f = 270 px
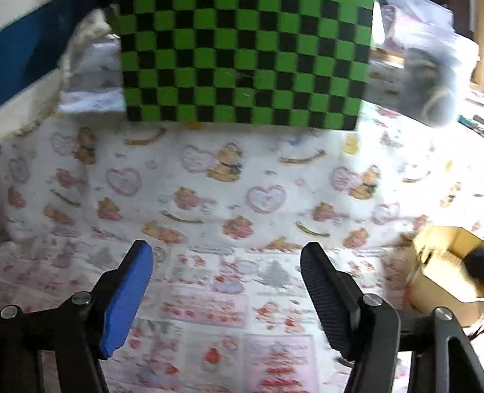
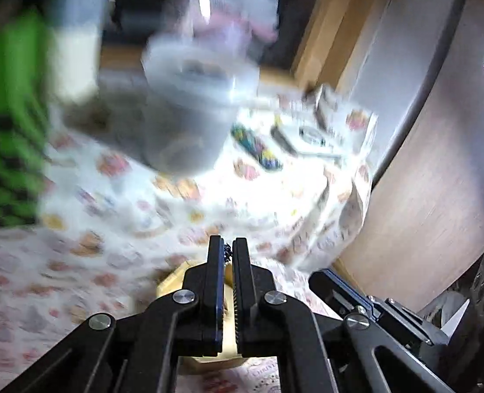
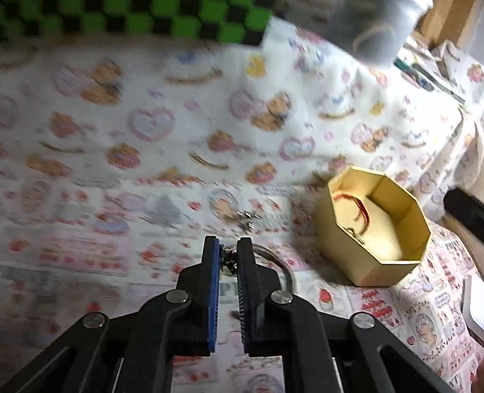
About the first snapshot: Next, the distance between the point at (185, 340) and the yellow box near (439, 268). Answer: approximately 28.3 centimeters
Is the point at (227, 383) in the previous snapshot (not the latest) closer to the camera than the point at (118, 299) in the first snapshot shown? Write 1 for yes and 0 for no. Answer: 0
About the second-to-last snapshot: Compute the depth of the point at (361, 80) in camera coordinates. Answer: approximately 38.3 centimeters
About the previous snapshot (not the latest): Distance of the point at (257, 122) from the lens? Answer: approximately 34.6 centimeters
